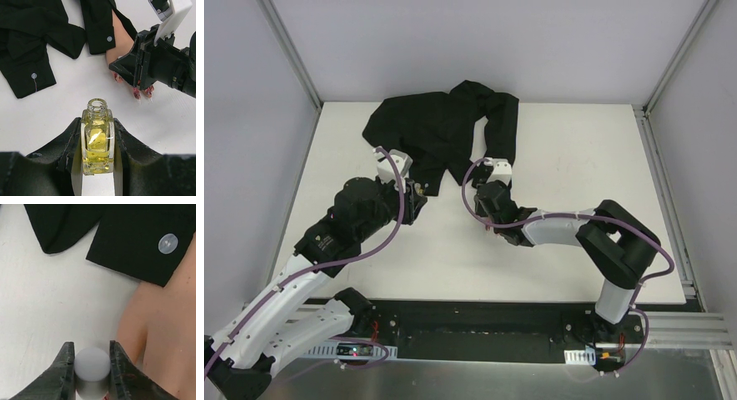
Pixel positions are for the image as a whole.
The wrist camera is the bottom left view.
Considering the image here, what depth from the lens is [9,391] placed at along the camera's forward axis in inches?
7.98

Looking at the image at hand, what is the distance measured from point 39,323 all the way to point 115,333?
0.06 m

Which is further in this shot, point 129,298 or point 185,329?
point 129,298

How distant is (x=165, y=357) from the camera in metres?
0.15

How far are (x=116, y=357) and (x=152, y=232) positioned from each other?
0.08 m

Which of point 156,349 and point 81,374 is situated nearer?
point 81,374

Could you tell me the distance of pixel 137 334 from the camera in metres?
0.17

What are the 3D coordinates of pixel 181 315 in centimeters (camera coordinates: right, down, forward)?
(4.4, 0.7, 15.0)

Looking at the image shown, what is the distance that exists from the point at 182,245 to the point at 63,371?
0.318 feet

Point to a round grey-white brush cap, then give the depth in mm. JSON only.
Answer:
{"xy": [91, 367], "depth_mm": 115}

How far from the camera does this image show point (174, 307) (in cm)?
15.3

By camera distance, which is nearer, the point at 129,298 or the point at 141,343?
the point at 141,343

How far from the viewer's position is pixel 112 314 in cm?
19.7

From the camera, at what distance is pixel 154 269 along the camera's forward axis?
163mm

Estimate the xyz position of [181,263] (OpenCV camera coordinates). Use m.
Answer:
(0.044, -0.020, 0.155)

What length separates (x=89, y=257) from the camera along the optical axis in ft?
0.63

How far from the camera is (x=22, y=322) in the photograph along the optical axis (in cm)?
21.2

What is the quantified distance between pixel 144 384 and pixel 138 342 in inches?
3.08
